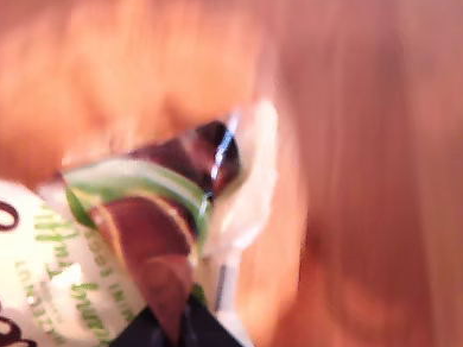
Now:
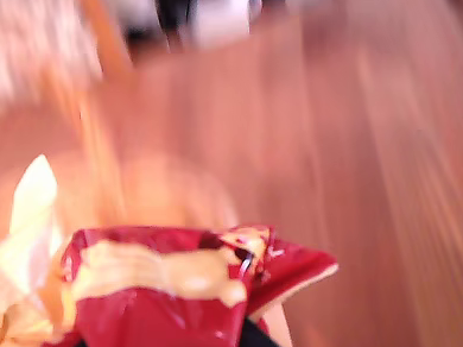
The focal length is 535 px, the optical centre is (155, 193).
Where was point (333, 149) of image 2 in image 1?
[354, 30]
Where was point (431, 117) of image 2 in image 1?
[458, 3]
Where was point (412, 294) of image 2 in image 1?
[416, 172]
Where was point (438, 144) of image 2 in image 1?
[462, 31]
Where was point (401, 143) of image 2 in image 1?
[425, 28]
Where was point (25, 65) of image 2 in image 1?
out of view
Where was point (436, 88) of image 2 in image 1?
out of view
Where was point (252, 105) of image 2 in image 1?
out of view
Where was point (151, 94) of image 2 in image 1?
out of view
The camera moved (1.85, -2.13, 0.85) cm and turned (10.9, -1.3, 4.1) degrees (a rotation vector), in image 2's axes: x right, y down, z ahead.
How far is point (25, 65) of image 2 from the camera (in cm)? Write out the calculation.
Match in image 1: out of view, so can't triangulate
Depth: about 71.5 cm
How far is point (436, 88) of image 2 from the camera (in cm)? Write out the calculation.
Match in image 1: out of view, so can't triangulate
Depth: about 42.8 cm
